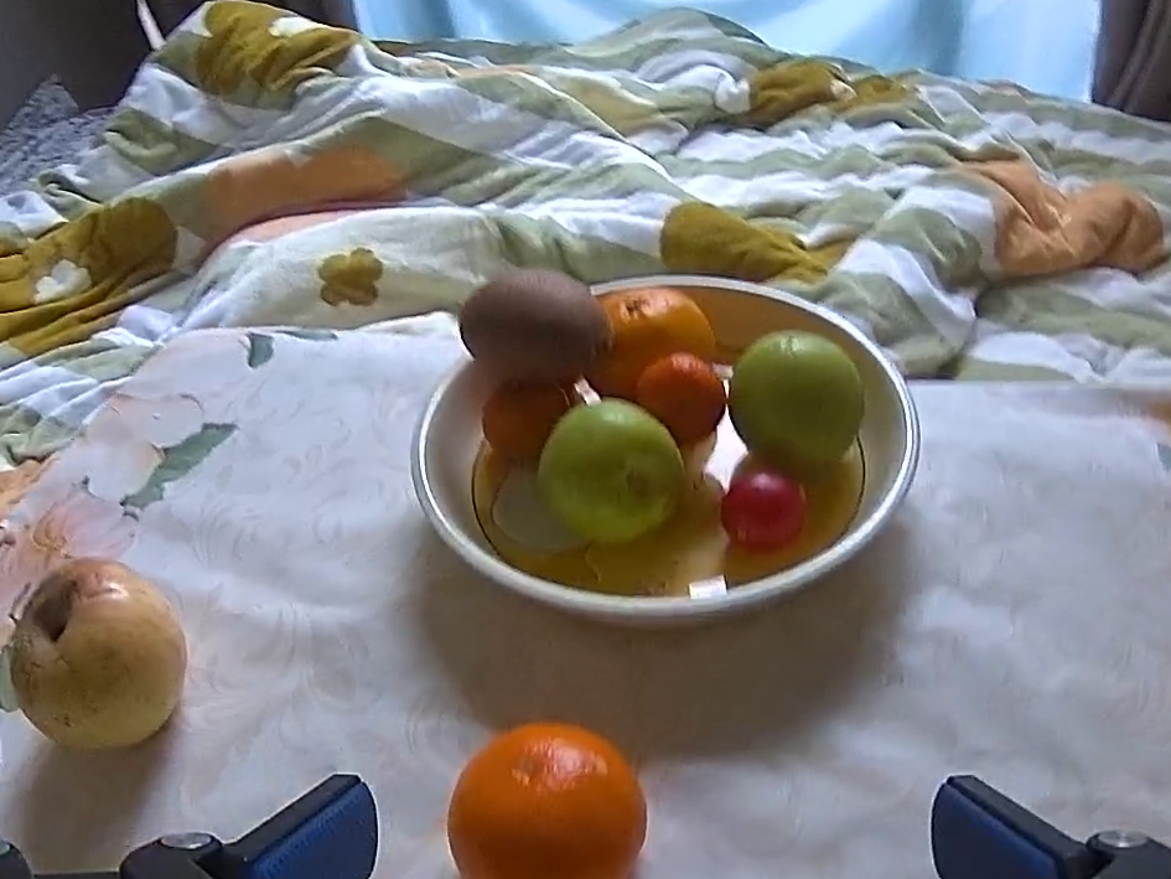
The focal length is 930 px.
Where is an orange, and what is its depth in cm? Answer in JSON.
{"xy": [545, 820], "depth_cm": 23.7}
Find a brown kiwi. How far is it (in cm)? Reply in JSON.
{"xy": [533, 327], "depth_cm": 33.6}
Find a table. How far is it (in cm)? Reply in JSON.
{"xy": [1070, 675], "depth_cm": 29.8}
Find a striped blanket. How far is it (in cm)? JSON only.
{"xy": [512, 166], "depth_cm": 91.5}
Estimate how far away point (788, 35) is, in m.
1.33
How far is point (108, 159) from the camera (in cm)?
96.0
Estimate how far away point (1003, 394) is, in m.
0.41
